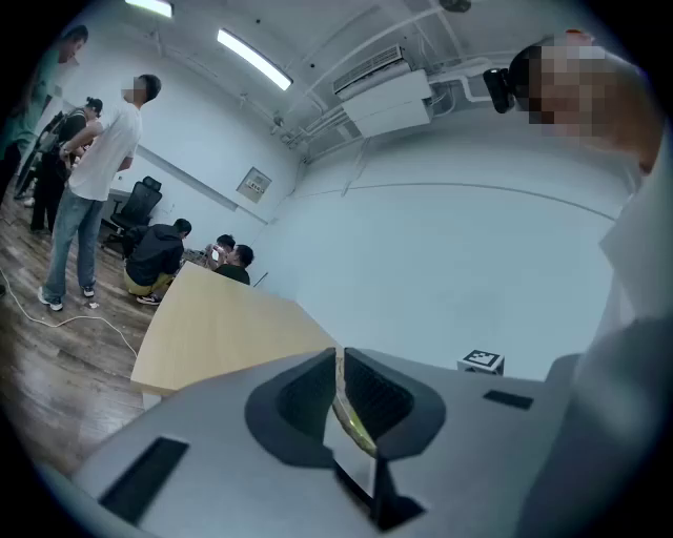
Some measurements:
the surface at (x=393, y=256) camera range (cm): 107
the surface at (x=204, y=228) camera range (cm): 232
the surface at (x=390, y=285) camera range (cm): 101
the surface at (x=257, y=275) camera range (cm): 244
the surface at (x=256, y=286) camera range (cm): 233
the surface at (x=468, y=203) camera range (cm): 85
